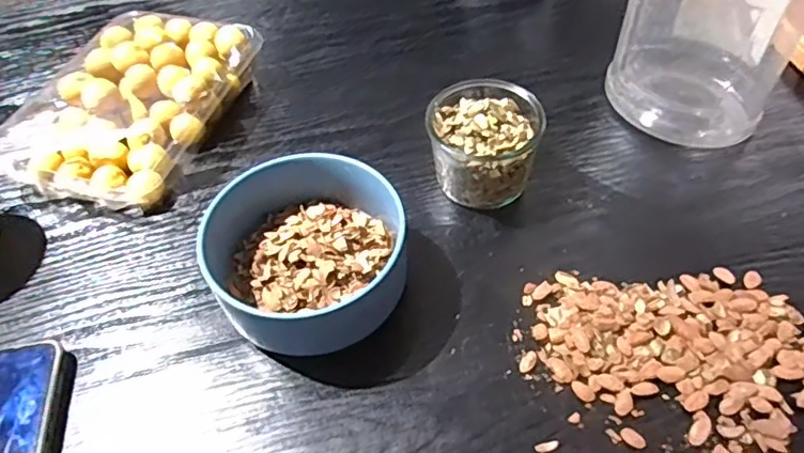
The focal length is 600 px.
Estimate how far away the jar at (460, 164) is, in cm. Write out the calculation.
Opposite edges: (485, 78), (485, 209)
Physical span ≈ 9.4 cm
Span in pixels = 209 - 78 = 131 px
Depth = focal length · physical span / span in pixels = 600 · 9.4 / 131 = 43.1 cm
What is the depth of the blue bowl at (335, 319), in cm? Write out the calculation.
Opposite edges: (196, 254), (406, 254)
Physical span ≈ 13.3 cm
Span in pixels = 406 - 196 = 210 px
Depth = focal length · physical span / span in pixels = 600 · 13.3 / 210 = 38.0 cm
